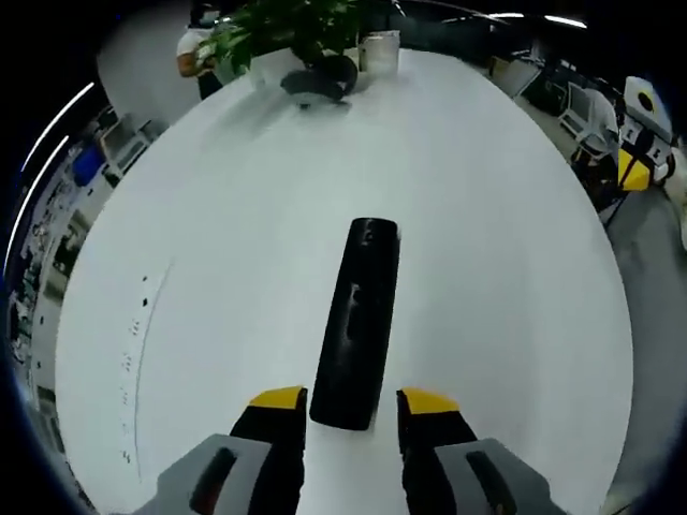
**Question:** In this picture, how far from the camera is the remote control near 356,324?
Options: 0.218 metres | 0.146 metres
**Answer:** 0.146 metres

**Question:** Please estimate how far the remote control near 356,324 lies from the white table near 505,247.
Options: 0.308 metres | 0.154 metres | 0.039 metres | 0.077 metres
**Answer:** 0.154 metres

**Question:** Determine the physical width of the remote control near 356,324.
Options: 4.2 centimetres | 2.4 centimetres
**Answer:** 4.2 centimetres

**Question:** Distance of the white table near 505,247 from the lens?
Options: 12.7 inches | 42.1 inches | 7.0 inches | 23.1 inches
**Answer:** 7.0 inches

